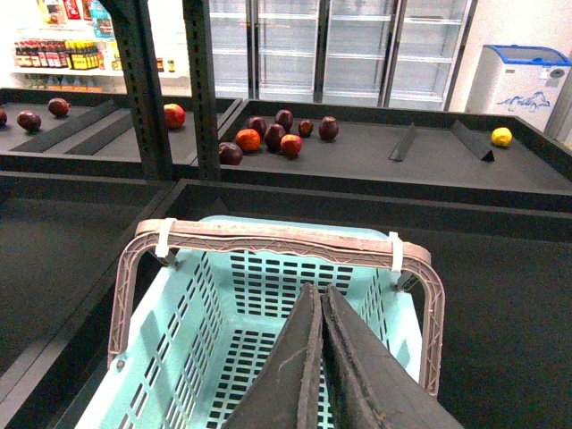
<question>Suppose scene points in front of the lens get negative z values. Which object's z is the minimum of the two, the handle at <334, 248> or the orange-red fruit at <247, 138>?</question>
<answer>the orange-red fruit</answer>
<question>Scanning upward from the bottom edge of the image, which of the orange-red fruit at <247, 138> or the handle at <334, 248> do you hit last?</question>
<answer>the orange-red fruit</answer>
<question>Suppose the camera faces due south. Is the orange-red fruit at <247, 138> on the west or east side of the handle at <334, 248>?</question>
<answer>east</answer>
<question>Moving straight from the camera at a steady speed, which of the handle at <334, 248> or the orange-red fruit at <247, 138> would be reached later?</question>
<answer>the orange-red fruit</answer>
<question>Project the centers of the orange-red fruit at <247, 138> and the handle at <334, 248> onto the image's horizontal axis. Which end of the resulting interval, left or right, comes from the handle at <334, 248>?</question>
<answer>right</answer>
